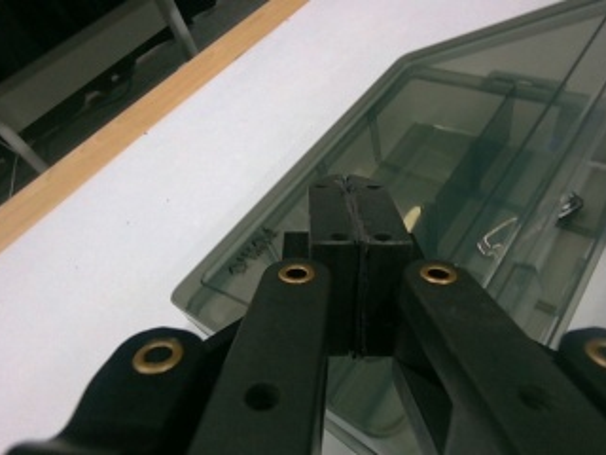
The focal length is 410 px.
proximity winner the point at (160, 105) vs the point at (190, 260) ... The point at (190, 260)
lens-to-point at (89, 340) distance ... 239 millimeters
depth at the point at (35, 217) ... 363 millimeters
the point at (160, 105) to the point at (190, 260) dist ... 243 millimeters
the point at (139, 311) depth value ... 242 millimeters
